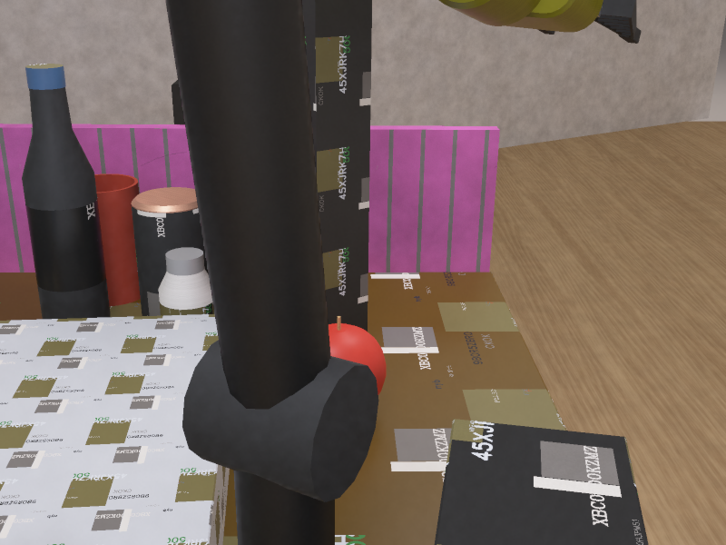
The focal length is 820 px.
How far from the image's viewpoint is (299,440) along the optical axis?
292mm

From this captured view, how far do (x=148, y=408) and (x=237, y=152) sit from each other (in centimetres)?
30.4

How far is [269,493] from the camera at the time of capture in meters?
0.316

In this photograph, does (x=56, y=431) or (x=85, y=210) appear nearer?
(x=56, y=431)

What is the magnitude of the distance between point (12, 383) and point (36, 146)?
236 mm

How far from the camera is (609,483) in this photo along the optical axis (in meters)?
0.273

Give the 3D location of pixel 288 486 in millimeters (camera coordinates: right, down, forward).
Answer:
(-28, 80, 309)

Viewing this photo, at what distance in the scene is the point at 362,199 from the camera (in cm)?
66.6

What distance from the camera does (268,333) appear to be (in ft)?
0.932

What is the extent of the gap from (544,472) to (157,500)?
0.761 ft

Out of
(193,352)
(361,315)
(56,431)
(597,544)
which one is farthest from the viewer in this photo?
(361,315)

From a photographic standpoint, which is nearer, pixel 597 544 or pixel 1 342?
pixel 597 544

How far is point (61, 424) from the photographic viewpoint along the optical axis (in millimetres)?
496

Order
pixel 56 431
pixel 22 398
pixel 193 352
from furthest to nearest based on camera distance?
pixel 193 352
pixel 22 398
pixel 56 431

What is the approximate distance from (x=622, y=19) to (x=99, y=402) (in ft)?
1.391

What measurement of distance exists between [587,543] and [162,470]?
27.5 centimetres

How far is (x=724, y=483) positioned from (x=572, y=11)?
1.352 m

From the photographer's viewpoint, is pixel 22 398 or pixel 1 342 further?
pixel 1 342

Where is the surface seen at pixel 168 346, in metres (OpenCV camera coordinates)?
(-0.141, 0.054, 0.593)

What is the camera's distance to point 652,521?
1480mm

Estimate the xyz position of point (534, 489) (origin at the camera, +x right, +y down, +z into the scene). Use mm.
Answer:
(57, 71, 270)

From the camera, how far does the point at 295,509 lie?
0.319 metres

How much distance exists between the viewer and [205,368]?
31.5 cm
